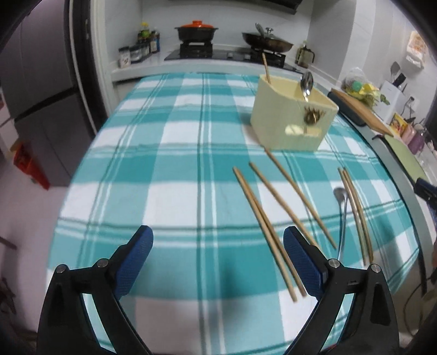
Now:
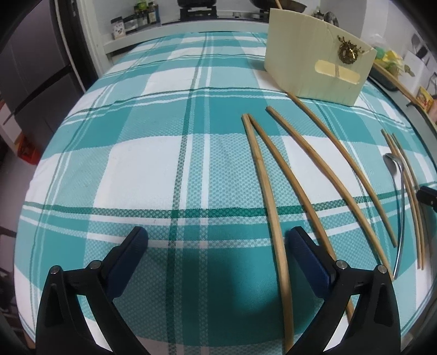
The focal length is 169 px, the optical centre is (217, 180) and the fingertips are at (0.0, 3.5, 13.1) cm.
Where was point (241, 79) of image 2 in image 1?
[233, 135]
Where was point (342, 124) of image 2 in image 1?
[302, 169]
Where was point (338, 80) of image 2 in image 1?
[303, 136]
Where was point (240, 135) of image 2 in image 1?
[232, 183]
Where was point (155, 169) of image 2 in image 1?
[184, 204]
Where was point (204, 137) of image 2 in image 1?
[211, 184]
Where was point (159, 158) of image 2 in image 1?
[185, 197]
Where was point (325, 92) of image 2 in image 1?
[293, 145]
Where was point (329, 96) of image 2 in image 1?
[296, 147]
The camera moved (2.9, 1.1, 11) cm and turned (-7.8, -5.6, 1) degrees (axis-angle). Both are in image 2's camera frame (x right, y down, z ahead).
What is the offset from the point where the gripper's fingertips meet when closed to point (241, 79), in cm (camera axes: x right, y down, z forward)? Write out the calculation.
Same point in image 1: (233, 135)
Lens distortion: too large to triangulate
Depth by eye ≈ 22.2 cm
Right of the camera ≈ 3.7 cm
Down from the camera ≈ -15.5 cm
Offset = (right, down, depth) - fingertips = (3.7, -15.5, 22.2) - (0.0, 3.5, 13.1) = (3.7, -19.0, 9.1) cm
Between the fingers? no
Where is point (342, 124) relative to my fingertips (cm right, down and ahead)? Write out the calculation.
Same point in image 1: (302, 169)
Lens distortion: too large to triangulate
Depth by eye ≈ 17.3 cm
Right of the camera ≈ 17.0 cm
Down from the camera ≈ -7.7 cm
Offset = (right, down, depth) - fingertips = (17.0, -7.7, 17.3) - (0.0, 3.5, 13.1) = (17.0, -11.2, 4.2) cm
Between the fingers? no
